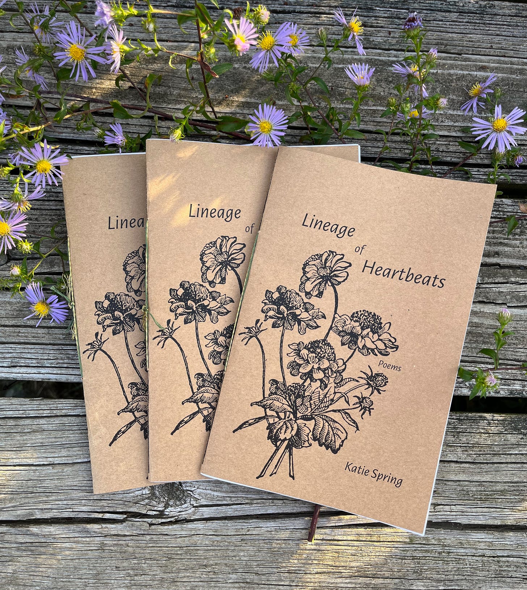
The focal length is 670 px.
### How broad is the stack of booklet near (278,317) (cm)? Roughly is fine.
I'd estimate 25 cm.

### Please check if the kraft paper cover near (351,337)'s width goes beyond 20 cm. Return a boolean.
False

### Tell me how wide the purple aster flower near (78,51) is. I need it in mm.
About 37 mm.

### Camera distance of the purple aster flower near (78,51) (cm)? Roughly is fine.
Around 42 cm.

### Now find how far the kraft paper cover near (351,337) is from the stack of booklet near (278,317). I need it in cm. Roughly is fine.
approx 5 cm

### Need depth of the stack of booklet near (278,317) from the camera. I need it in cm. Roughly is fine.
Roughly 42 cm.

